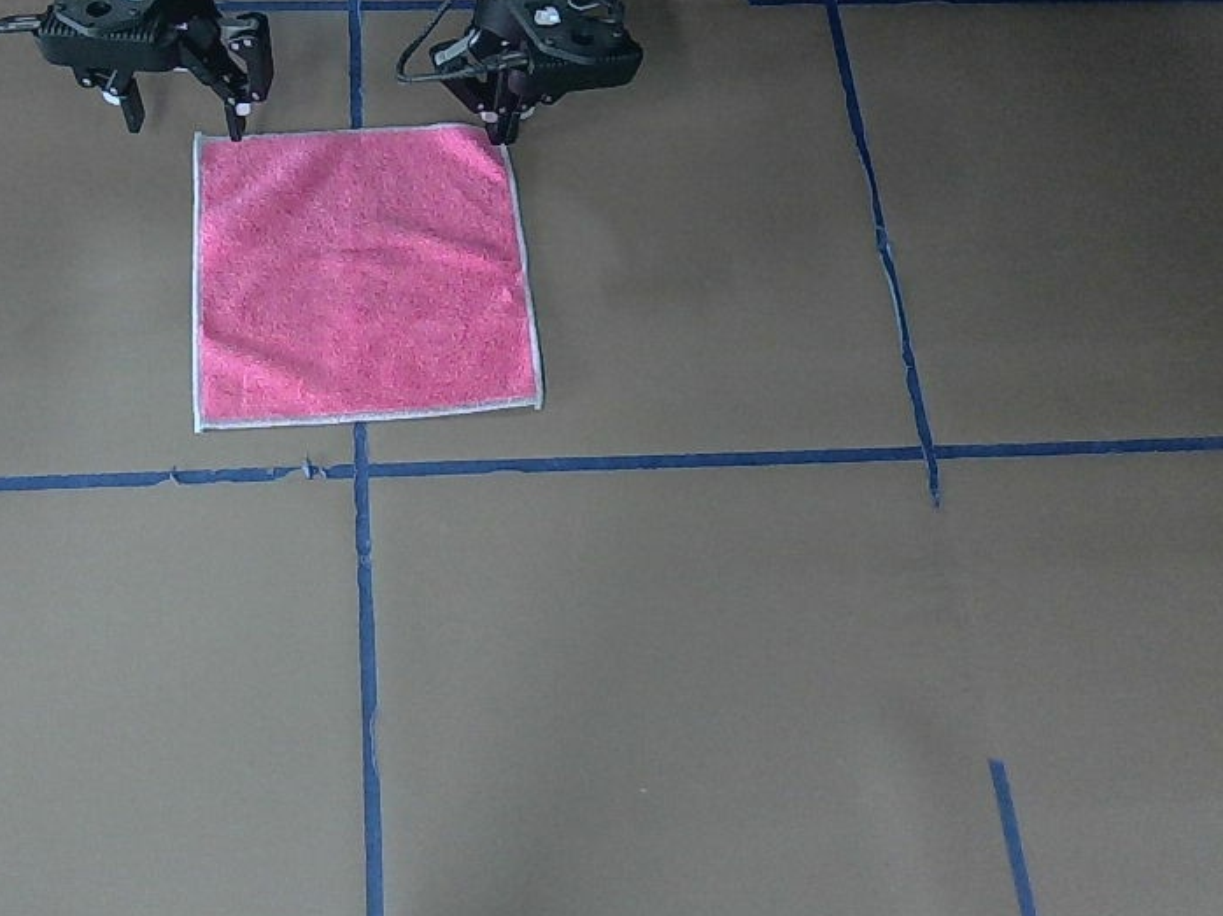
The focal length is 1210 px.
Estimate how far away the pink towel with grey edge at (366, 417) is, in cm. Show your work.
Endpoints: (193, 424), (540, 410)
Real span ≈ 24.3 cm
Apparent span = sqrt((540 - 193)^2 + (424 - 410)^2) = 347 px
Depth = focal length * real span / apparent span = 1210 * 24.3 / 347 = 84.7 cm
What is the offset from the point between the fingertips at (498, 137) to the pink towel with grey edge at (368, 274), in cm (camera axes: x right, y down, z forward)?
-9.8, 10.9, -5.2
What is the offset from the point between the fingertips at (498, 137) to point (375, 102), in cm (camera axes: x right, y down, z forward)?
-9.7, -3.1, 1.8
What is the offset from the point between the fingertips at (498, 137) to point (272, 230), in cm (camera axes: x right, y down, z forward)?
-17.1, 7.5, -3.9
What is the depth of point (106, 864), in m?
0.73
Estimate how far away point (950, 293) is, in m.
0.91
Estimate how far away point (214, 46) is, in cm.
82.0
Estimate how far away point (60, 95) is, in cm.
95.1
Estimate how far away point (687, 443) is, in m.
0.85
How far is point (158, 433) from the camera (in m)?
0.84
